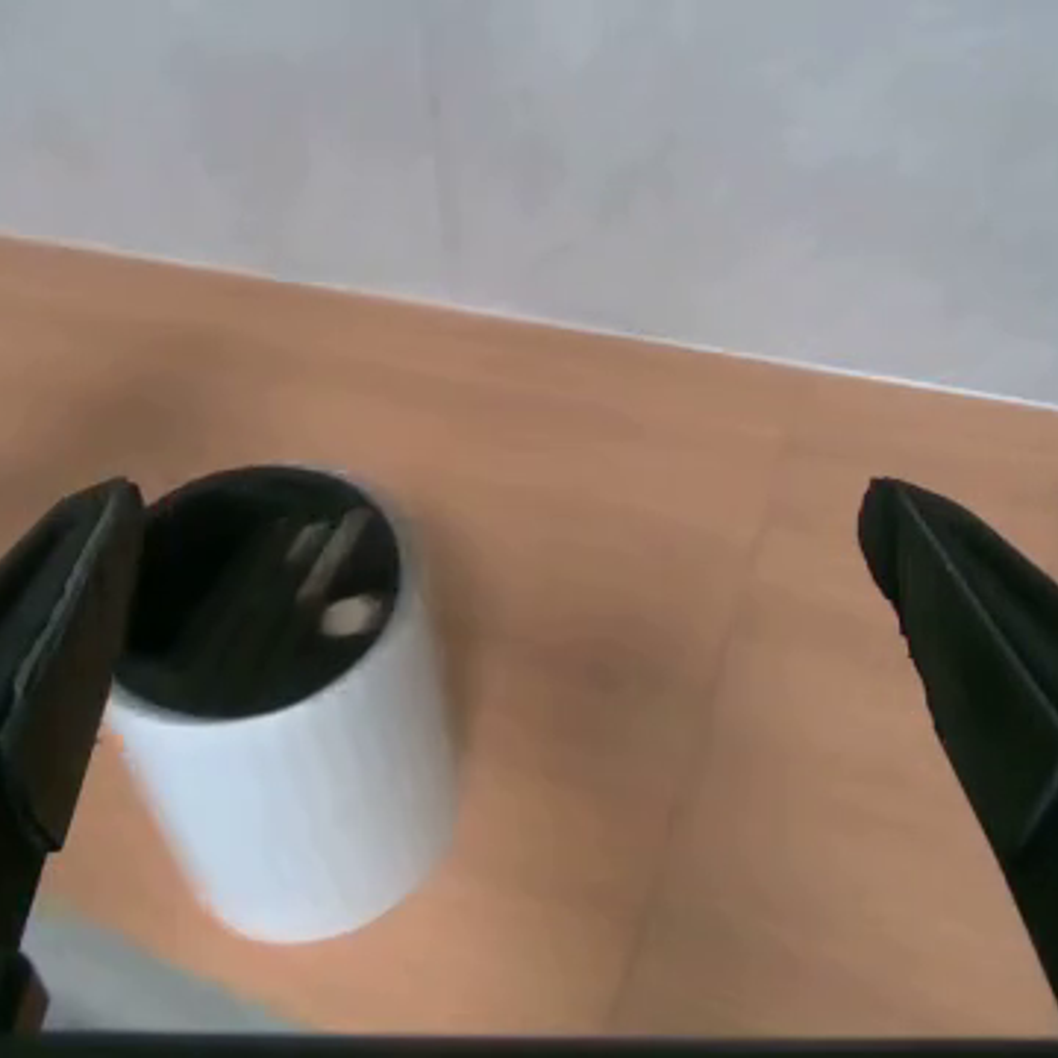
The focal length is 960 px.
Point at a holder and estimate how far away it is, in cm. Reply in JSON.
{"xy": [295, 768], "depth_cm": 39.8}
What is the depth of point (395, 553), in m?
0.428
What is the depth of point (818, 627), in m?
0.635
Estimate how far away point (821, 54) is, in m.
0.619
